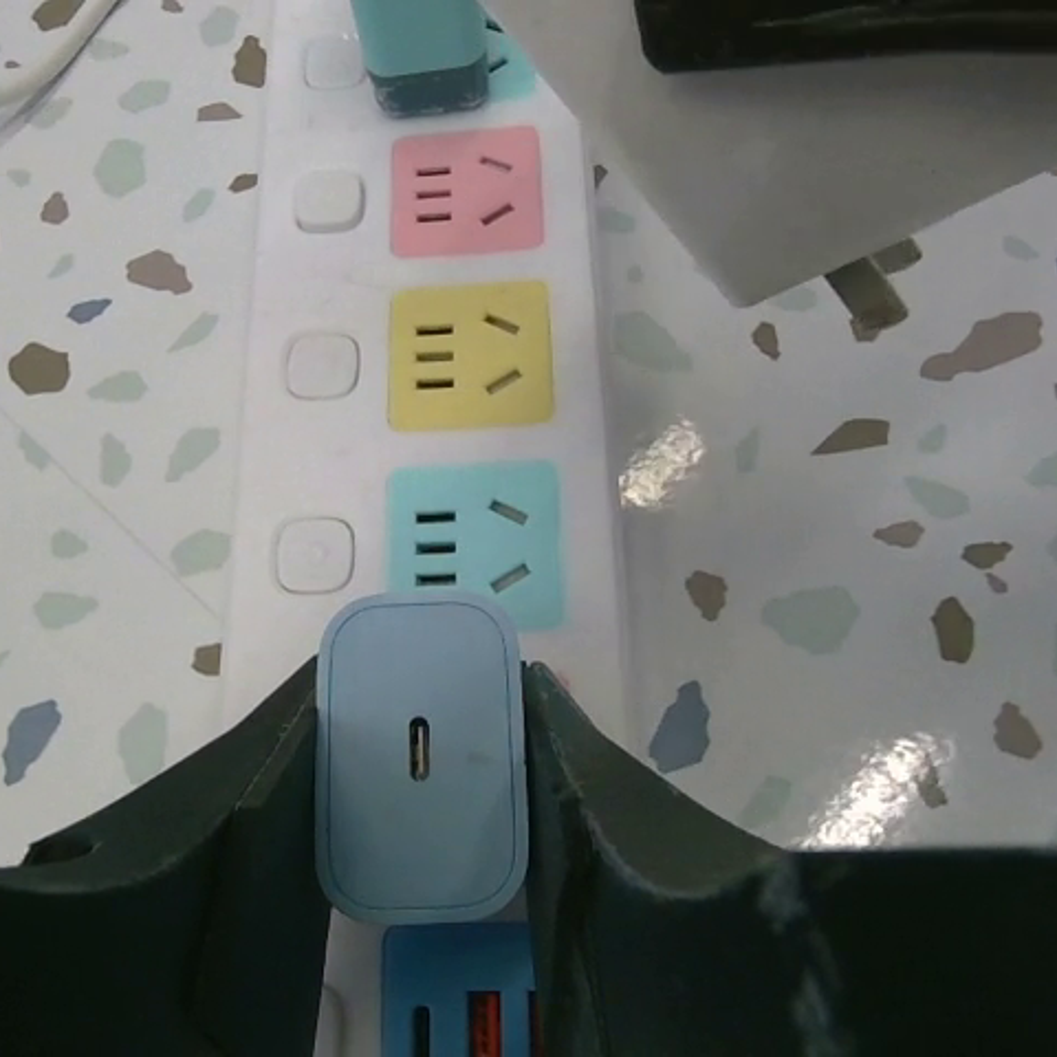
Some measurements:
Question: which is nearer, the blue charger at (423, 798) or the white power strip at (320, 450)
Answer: blue charger

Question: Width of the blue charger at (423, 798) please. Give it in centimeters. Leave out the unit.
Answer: 2.8

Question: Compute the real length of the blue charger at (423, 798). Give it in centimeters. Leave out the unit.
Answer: 4.3

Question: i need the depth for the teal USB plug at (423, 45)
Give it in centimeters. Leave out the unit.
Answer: 18.1

